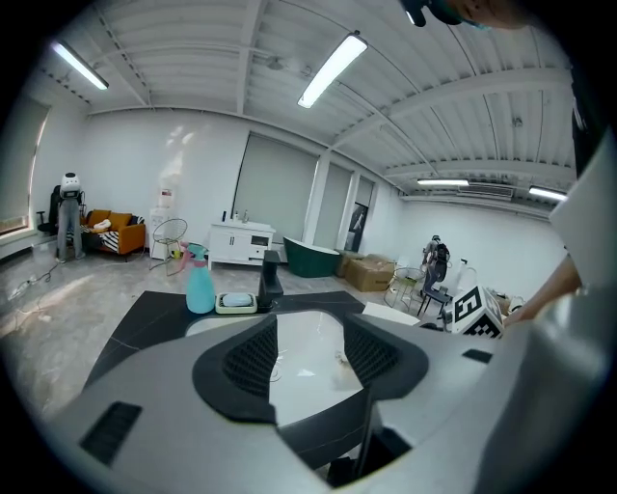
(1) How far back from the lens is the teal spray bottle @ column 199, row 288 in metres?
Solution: Somewhere near 0.31m.
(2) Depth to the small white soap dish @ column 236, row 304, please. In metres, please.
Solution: 0.38m.
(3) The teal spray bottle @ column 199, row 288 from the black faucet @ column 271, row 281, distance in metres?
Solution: Just about 0.19m.
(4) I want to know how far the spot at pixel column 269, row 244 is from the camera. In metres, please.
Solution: About 2.35m.
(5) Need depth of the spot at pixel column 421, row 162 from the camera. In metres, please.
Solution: It's about 2.38m away.
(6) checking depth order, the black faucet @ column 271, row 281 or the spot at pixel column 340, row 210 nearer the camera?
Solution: That would be the black faucet @ column 271, row 281.
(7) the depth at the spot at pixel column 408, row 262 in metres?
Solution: Roughly 3.80m.
